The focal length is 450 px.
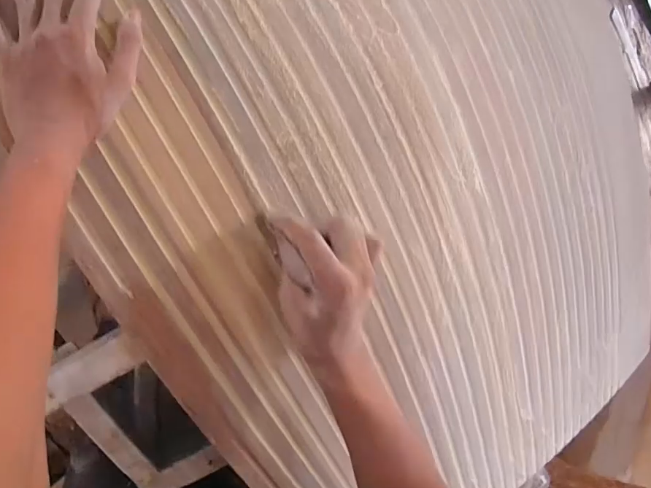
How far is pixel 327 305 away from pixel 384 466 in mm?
154

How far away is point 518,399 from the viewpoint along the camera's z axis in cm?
57.6

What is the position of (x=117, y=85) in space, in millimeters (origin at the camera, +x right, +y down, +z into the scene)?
(-148, -118, 288)

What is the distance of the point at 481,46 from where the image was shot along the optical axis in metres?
0.423

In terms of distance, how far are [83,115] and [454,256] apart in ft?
1.227

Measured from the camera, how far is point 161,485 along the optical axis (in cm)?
47.0

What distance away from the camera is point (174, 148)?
1.113 ft

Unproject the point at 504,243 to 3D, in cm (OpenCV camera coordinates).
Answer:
(20.8, 0.0, 49.0)

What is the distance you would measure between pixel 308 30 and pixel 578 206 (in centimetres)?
41.5

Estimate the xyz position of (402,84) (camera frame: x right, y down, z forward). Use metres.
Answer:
(0.077, -0.146, 0.399)

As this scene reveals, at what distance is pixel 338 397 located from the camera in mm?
366

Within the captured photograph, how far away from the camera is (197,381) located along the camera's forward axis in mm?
393

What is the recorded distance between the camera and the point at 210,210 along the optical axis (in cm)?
36.1

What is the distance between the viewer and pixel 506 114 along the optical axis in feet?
1.481

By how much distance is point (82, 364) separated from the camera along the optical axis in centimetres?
38.1

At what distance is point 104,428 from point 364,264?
1.119ft

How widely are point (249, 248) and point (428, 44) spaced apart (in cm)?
26.0

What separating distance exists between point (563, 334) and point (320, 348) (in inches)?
16.75
